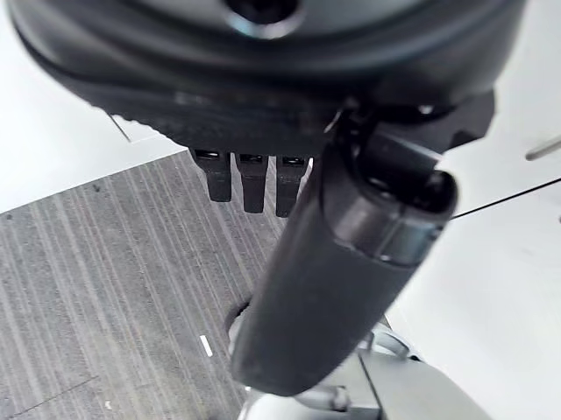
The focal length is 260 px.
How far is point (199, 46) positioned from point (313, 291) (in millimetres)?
52

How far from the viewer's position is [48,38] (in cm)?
4.6

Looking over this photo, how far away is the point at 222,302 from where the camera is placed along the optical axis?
0.639 meters

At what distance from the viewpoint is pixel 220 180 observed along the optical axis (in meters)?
0.135

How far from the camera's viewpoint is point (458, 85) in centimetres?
4.8

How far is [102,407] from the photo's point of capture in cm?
56.7

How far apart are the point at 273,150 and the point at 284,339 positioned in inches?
2.07

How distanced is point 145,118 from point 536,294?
423mm

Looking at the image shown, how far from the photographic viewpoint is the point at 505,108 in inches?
10.08

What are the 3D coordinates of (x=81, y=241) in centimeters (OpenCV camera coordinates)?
(-49.8, 4.9, 62.8)

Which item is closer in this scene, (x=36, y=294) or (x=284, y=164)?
(x=284, y=164)

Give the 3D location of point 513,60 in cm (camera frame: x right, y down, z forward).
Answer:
(19.4, -14.0, 23.1)

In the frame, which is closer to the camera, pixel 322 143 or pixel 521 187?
pixel 322 143

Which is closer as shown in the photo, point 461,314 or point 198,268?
point 461,314

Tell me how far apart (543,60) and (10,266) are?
963mm

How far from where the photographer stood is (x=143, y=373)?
59.0cm

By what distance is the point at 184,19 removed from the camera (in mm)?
41
